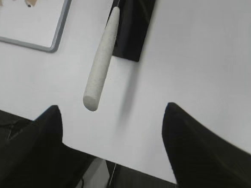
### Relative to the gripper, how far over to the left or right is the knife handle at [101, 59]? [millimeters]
Left 10 millimeters

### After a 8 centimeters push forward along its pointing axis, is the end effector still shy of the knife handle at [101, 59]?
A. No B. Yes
B

